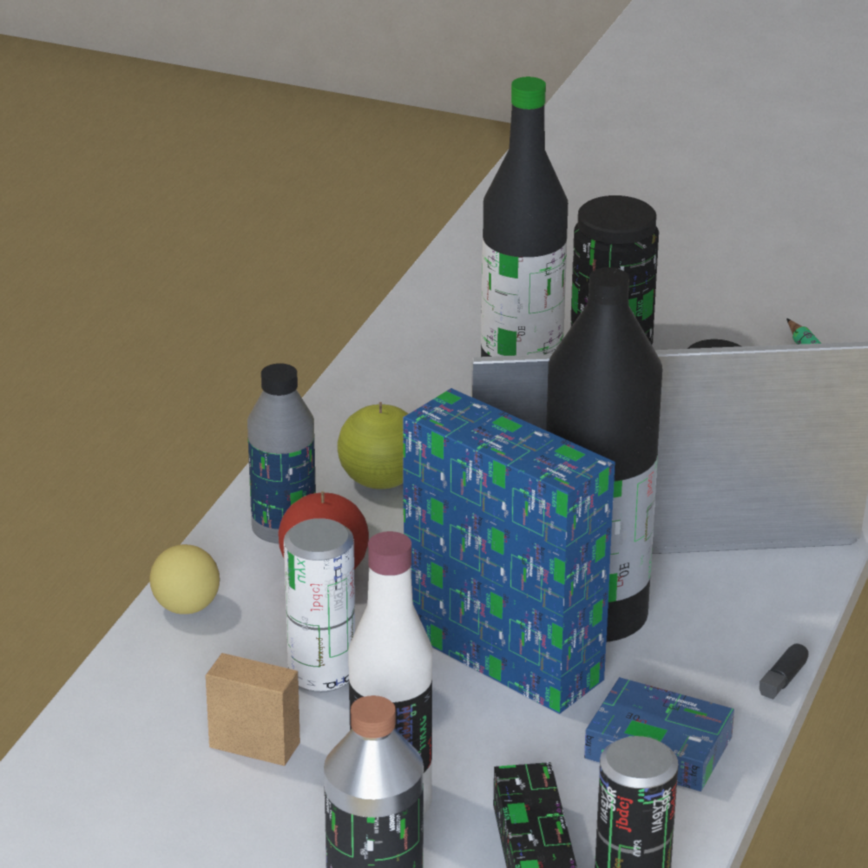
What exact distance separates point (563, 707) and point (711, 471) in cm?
25.4

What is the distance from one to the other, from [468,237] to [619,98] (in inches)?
14.58

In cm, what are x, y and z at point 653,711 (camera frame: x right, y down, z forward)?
(16.6, 21.0, 200.9)

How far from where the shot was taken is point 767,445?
2.16 m

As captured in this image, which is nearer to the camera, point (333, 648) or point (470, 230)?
point (333, 648)

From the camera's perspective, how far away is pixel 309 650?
6.718ft

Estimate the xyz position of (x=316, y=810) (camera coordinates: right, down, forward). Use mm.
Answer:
(-87, 277, 1956)

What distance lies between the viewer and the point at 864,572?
223.3cm

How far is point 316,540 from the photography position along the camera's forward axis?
2014mm

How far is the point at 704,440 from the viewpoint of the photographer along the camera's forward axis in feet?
7.07

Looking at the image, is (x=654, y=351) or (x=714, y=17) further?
(x=714, y=17)

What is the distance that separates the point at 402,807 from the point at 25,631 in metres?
1.73

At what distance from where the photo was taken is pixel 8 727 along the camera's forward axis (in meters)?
3.29

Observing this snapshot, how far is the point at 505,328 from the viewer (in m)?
2.40

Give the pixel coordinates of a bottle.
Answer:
[524,239]

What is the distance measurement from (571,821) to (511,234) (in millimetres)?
610

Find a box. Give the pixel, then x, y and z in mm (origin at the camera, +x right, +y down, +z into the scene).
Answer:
(509, 547), at (57, 86, 2008)

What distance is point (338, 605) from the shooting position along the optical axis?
79.88 inches

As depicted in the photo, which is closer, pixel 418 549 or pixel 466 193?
pixel 418 549
